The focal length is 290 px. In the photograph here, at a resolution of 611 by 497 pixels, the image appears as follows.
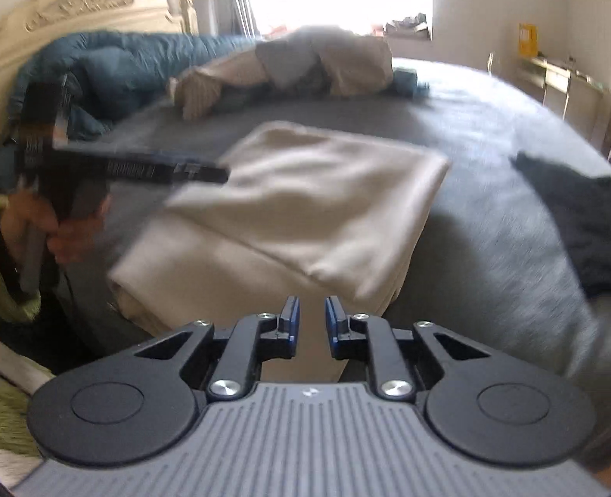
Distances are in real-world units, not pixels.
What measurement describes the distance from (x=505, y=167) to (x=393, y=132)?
0.213 meters

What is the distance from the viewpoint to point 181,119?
69.2 cm

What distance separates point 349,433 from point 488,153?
1.701 ft

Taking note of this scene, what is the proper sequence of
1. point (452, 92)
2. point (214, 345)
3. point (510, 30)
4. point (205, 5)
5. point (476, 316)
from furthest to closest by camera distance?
point (205, 5), point (510, 30), point (452, 92), point (476, 316), point (214, 345)

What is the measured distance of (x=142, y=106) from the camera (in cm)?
89.2

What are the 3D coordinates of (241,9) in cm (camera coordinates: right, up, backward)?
(-51.9, 185.7, -165.0)

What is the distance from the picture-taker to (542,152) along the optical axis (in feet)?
1.395

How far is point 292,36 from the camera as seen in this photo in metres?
0.597

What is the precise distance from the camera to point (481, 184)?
0.338m

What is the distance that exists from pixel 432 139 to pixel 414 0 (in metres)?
2.582

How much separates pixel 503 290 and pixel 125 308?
338 mm

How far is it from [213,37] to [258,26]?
3.408 feet

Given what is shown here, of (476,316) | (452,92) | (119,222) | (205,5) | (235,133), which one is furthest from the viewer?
(205,5)

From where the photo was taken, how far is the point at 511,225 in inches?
10.75

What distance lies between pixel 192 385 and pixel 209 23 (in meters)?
2.552

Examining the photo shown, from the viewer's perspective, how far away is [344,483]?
3.4 centimetres

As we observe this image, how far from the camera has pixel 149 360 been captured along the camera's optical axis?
6.3cm

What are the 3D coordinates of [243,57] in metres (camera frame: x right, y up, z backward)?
(-0.166, 0.499, -0.630)

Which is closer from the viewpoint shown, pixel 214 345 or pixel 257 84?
pixel 214 345

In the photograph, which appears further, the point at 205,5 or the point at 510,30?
the point at 205,5

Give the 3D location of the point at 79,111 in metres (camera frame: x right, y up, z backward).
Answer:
(-0.773, 0.453, -0.675)

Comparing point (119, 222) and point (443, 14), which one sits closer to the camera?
point (119, 222)

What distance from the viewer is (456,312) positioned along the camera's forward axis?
8.29 inches
